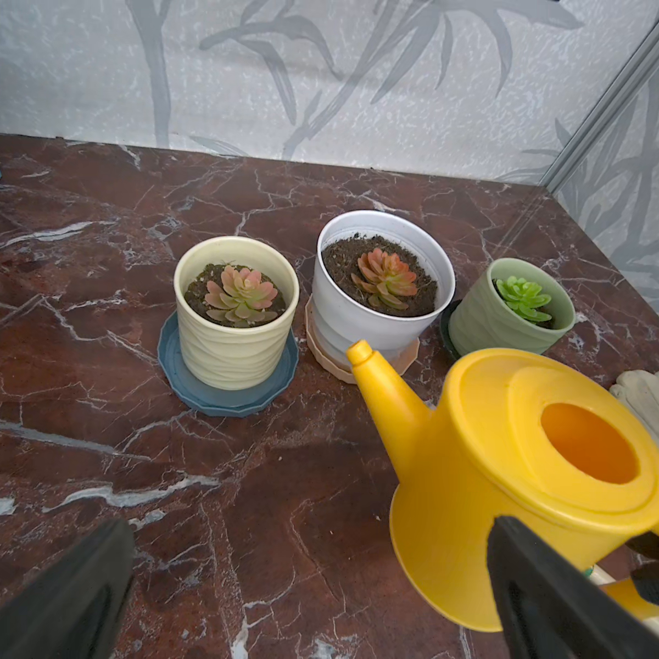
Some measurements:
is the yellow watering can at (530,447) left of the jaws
No.
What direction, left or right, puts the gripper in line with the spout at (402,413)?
Right.
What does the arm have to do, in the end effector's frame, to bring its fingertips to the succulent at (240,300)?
0.056m left, 0.035m down, 0.229m forward.
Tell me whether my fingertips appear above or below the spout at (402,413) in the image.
Below.
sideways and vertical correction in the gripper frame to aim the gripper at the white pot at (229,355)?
0.063m left, 0.069m down.
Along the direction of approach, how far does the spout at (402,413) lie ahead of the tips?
0.110m.
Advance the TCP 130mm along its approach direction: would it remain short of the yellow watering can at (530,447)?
No.
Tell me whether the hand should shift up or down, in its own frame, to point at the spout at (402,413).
Down.
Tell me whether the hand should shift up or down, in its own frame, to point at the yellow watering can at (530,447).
Down.
